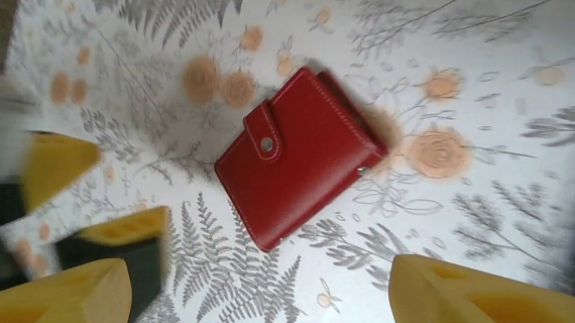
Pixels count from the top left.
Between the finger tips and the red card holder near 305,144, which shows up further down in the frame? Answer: The finger tips
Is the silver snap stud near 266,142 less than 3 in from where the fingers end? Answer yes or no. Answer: No
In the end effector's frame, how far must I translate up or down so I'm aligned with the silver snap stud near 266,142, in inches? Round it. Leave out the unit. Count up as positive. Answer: -2
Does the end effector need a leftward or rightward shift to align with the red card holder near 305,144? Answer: right
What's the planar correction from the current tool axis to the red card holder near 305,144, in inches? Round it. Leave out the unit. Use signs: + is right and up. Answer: [1, -2]
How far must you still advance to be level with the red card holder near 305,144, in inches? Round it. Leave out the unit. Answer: 6
